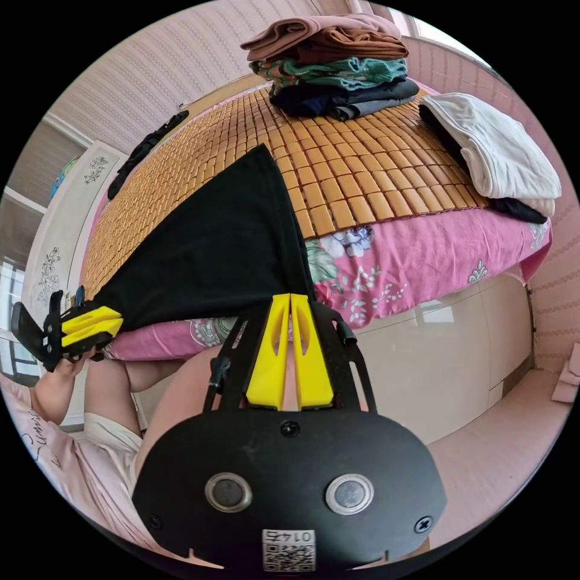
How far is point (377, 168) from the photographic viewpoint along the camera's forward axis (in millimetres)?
192

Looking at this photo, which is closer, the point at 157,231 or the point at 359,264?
the point at 359,264

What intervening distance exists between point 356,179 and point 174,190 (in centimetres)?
42.2

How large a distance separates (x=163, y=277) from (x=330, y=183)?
1.050 ft

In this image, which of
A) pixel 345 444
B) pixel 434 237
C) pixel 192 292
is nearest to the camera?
pixel 345 444

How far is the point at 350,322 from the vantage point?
20.9 cm

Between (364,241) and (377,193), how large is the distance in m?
0.08

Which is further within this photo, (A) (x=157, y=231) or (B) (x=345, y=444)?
(A) (x=157, y=231)

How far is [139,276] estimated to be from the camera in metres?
0.28

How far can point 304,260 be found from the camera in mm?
196

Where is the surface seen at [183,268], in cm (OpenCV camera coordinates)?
(-17.8, -4.6, 24.7)

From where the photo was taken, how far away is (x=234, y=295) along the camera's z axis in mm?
216

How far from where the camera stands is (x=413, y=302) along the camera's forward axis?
0.19 metres

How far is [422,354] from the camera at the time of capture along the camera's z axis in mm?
609

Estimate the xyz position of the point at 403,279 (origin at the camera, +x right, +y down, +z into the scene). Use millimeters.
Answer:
(135, -21, 177)

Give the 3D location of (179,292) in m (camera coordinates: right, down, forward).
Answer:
(-0.181, -0.006, 0.242)

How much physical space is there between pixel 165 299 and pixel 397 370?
2.814 ft

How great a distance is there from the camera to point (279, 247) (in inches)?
8.08

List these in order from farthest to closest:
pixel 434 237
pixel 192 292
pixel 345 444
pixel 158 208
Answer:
pixel 158 208 → pixel 192 292 → pixel 434 237 → pixel 345 444

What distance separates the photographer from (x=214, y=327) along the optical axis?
232 millimetres

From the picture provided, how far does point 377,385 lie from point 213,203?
856mm

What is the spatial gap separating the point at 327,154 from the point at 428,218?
184 mm

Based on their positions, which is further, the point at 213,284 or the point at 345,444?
the point at 213,284
